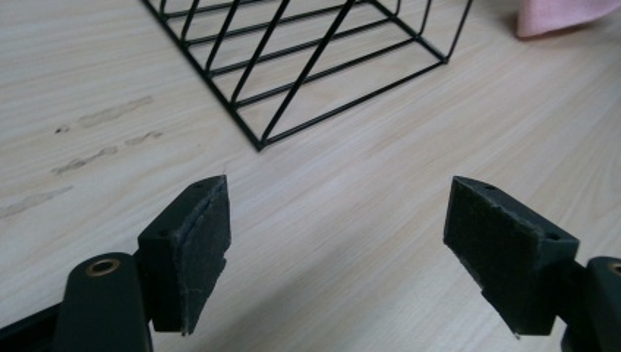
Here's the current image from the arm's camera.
Okay, how far behind point [199, 270] does point [103, 99] sit? Tell me briefly.

My estimate is 10.8 centimeters.

Of the two, point [328, 330] and point [404, 145], which one is farther back? Tell me briefly.

Point [404, 145] is the farther one.

camera distance: point [172, 261] less than point [85, 226]? Write 1 for yes and 0 for no.

1

distance from camera to point [145, 13]? Tell me briefly.

It's 22.8 centimeters away.

